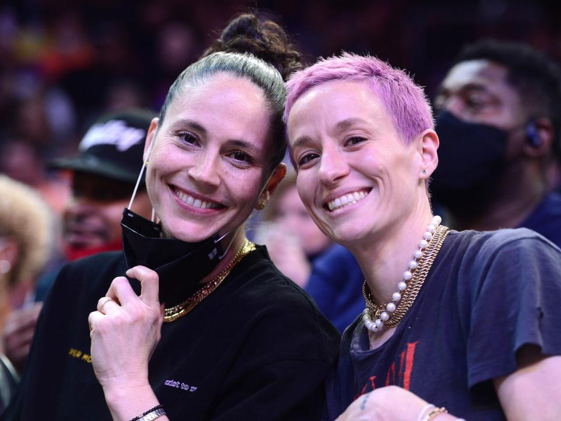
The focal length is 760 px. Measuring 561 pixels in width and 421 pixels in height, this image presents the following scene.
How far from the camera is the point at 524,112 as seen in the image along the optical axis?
347 centimetres

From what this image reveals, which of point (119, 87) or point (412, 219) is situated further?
point (119, 87)

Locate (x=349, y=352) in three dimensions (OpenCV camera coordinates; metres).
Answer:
(0.18, 0.37, 1.99)

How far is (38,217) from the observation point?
3587mm

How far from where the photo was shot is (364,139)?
72.4 inches

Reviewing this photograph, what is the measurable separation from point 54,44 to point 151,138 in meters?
6.21

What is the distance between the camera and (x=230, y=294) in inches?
83.2

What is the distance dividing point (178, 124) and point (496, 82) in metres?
1.91

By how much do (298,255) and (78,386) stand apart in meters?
2.11

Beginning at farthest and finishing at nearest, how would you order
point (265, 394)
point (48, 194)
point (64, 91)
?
point (64, 91), point (48, 194), point (265, 394)

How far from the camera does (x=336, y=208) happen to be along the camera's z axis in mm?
1866

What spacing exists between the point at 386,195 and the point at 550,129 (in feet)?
6.57

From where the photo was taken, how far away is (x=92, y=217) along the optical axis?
3306 millimetres

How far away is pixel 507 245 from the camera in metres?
1.63

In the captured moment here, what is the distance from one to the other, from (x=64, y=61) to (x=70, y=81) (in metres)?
0.41

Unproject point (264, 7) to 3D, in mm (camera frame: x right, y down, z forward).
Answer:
(-160, -2054, 7715)

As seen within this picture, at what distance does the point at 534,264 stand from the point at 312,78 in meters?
0.73

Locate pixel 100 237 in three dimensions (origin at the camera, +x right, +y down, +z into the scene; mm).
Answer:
(-784, 116, 3322)

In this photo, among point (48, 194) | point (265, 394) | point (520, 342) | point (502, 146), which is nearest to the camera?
point (520, 342)

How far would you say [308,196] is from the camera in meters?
1.92

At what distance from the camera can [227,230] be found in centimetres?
216

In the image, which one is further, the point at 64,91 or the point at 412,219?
the point at 64,91
